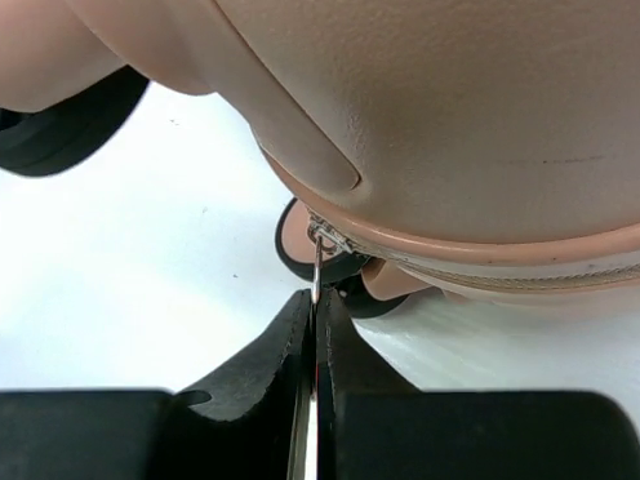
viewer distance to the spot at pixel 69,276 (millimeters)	381
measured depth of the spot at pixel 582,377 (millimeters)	196
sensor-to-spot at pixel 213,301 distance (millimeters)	305
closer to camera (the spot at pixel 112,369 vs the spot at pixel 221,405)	spot at pixel 221,405
